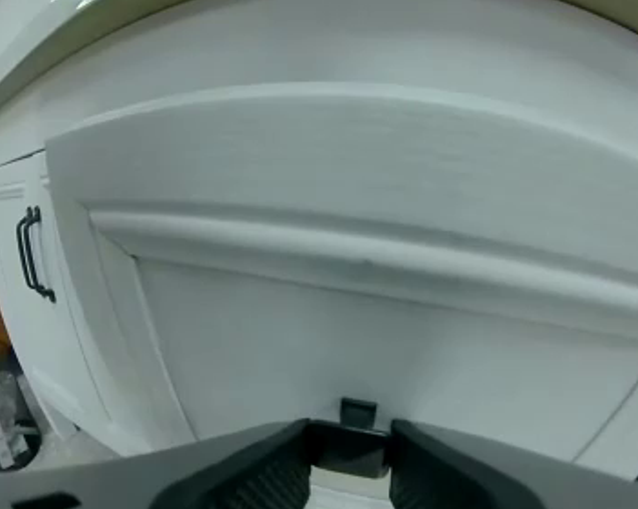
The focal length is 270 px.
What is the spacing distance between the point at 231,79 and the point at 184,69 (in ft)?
0.14

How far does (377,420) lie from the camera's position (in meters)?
0.09

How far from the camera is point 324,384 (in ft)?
0.32

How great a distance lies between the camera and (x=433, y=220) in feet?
0.21

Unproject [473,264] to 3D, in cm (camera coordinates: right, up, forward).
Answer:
(4.0, -0.2, 6.4)

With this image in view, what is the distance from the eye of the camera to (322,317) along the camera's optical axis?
0.297 feet

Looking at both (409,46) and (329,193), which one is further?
(409,46)

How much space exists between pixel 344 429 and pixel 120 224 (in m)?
0.12

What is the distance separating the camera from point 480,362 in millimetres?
78

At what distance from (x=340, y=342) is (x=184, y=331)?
67 millimetres

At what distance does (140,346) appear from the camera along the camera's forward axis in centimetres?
11.6

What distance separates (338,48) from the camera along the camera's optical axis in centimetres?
14.1

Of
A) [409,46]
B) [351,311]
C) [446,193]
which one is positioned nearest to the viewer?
[446,193]

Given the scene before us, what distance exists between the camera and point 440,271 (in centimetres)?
6.7

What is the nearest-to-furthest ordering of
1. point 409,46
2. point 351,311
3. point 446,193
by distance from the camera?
1. point 446,193
2. point 351,311
3. point 409,46

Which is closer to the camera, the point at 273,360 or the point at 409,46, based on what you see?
the point at 273,360

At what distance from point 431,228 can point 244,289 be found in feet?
0.21

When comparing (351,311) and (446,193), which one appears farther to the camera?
(351,311)

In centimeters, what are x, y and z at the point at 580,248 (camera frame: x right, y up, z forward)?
(6.9, 0.4, 5.5)

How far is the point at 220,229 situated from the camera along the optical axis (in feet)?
0.27

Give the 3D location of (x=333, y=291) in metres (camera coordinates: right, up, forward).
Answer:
(0.005, -0.012, 0.085)

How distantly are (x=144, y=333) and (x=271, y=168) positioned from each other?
0.10m
